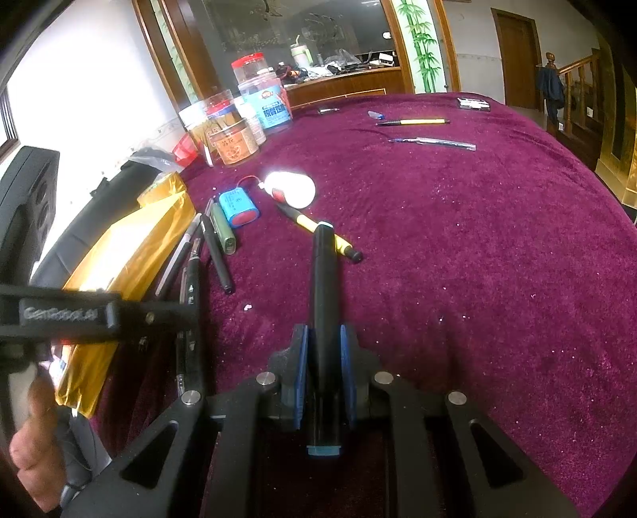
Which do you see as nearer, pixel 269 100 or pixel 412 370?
pixel 412 370

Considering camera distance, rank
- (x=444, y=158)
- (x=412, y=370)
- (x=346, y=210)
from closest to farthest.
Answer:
(x=412, y=370), (x=346, y=210), (x=444, y=158)

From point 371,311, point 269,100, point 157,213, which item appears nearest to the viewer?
point 371,311

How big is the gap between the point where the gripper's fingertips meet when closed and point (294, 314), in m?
0.032

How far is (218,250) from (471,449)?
0.229 meters

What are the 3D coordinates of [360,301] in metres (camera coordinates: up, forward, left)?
(-0.019, 0.149, -0.025)

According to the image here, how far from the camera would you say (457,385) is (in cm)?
9.6

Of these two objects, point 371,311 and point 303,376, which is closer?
point 303,376

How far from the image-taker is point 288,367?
0.274 ft

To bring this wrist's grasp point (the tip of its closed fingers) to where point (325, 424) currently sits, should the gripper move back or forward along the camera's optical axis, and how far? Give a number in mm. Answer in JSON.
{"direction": "back", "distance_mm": 46}

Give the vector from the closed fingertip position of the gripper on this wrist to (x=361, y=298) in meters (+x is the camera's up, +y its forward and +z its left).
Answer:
(0.019, 0.020, -0.025)

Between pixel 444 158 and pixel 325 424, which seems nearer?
pixel 325 424

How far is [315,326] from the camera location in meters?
0.120

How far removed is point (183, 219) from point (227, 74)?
1.592 m

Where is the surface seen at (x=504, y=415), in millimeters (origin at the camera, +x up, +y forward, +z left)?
(-69, 75, -87)

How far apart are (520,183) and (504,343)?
0.192 metres

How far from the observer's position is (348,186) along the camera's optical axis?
0.250 meters

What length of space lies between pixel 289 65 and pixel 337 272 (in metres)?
1.481

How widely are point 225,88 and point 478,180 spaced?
5.728 ft

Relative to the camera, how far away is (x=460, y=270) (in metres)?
0.141

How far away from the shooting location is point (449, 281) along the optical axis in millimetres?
138

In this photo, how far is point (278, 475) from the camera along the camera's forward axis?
0.286ft

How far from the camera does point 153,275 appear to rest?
22.9 centimetres

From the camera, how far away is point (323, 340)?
0.113m

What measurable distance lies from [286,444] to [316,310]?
2.86 inches

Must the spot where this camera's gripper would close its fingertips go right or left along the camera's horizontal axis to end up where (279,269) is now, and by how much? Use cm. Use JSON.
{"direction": "left", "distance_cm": 3.3}

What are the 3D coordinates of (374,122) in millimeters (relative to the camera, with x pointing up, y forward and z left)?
(290, 413, -107)
